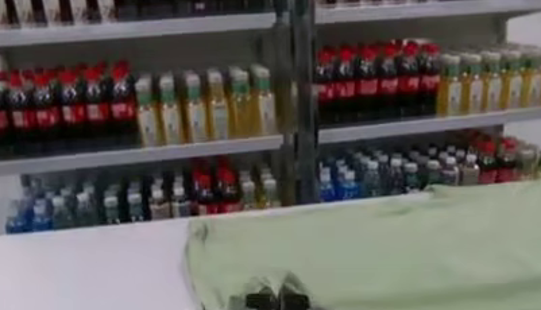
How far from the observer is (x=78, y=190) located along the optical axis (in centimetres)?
139.3

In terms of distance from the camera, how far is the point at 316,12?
1.344m

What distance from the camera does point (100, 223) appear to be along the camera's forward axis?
132.7 cm

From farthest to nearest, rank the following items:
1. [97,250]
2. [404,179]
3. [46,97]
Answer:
[404,179]
[46,97]
[97,250]

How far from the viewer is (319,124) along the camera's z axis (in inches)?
56.09

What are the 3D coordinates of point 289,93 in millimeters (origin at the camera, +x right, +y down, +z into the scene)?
(51, -173, 1305)

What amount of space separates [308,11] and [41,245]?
98.0 cm

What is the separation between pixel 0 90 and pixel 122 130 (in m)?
0.351

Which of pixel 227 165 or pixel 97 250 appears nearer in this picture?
pixel 97 250

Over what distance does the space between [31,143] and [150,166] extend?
0.417 metres

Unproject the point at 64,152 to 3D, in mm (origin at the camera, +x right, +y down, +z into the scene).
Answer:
(-602, -6, 1268)

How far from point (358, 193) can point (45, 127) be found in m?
0.987

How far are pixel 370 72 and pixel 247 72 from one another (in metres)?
0.384

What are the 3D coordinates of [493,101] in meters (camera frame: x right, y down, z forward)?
(0.730, -0.172, 1.516)

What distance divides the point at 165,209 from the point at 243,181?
27.0cm

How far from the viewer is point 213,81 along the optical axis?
1.347 m

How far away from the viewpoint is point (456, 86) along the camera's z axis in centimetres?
148.2

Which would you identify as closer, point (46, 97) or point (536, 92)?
point (46, 97)

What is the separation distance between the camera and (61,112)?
1274mm

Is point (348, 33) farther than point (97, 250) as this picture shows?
Yes

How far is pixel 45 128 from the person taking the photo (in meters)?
1.268

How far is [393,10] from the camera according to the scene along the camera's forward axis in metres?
1.387

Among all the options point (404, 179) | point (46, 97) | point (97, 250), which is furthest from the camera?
point (404, 179)
